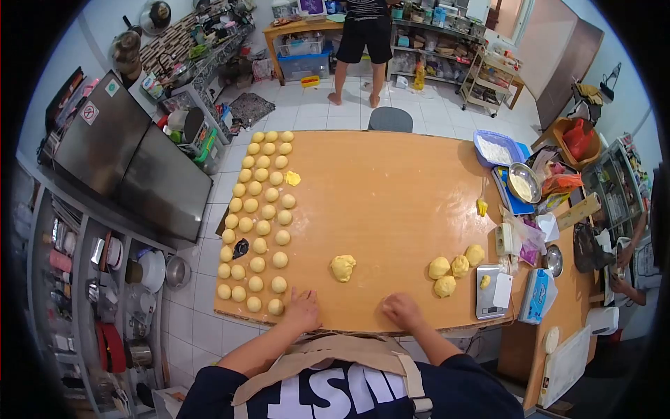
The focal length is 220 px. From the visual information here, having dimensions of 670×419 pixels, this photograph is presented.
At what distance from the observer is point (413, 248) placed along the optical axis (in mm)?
631

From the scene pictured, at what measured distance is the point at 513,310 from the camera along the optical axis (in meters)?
0.502

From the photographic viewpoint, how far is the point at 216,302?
0.581m

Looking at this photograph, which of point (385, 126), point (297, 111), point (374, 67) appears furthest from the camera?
point (297, 111)

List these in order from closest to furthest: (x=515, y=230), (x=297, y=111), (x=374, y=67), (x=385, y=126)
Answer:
(x=515, y=230) → (x=385, y=126) → (x=374, y=67) → (x=297, y=111)

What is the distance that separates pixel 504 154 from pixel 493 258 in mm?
450

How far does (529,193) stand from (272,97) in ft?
7.811

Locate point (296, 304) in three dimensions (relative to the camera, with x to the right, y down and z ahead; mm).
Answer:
(-107, 215, 493)

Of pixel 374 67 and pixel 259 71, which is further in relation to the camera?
pixel 259 71

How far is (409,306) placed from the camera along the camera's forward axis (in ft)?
1.654

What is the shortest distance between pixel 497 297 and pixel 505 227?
0.239m

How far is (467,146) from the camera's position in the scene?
0.757 meters

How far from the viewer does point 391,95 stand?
6.308ft

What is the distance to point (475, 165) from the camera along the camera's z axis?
0.722m

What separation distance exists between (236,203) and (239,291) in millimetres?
304

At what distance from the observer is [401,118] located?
118.3cm

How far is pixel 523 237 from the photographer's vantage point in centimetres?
54.6

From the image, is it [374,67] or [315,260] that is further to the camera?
[374,67]

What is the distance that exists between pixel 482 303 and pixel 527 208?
41.9 centimetres

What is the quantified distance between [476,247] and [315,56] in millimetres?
2228

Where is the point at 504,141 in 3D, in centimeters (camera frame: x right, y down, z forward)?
(73.2, -34.0, 70.3)

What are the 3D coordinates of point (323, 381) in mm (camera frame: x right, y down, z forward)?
(-22, 213, 219)

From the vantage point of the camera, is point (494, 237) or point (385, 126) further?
point (385, 126)
